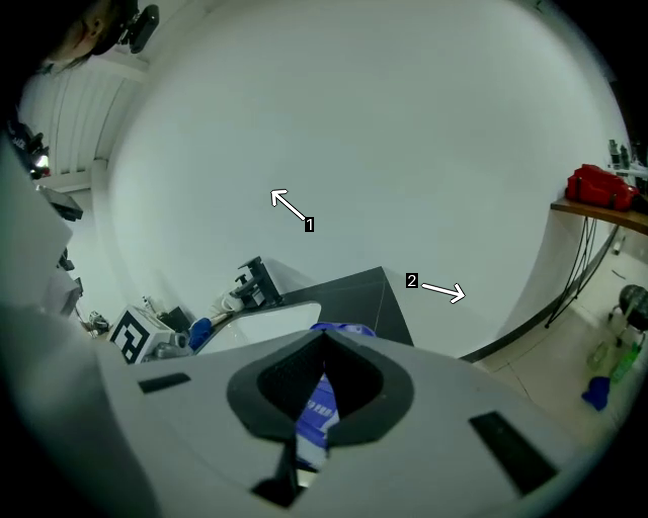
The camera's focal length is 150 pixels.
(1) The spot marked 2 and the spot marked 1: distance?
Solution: 775 mm
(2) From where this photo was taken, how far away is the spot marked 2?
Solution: 454 mm
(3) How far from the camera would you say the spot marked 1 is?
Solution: 466 mm
